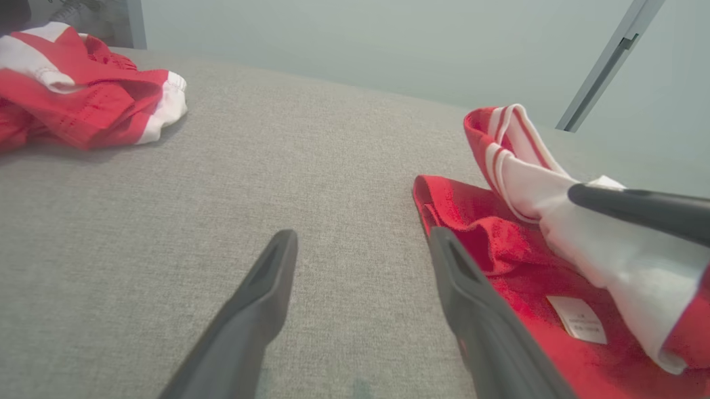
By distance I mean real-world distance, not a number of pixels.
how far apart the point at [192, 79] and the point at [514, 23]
About 62.9 cm apart.

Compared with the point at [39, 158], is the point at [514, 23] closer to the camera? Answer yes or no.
No

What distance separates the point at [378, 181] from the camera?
The camera is 26.4 cm from the point at [378, 181].

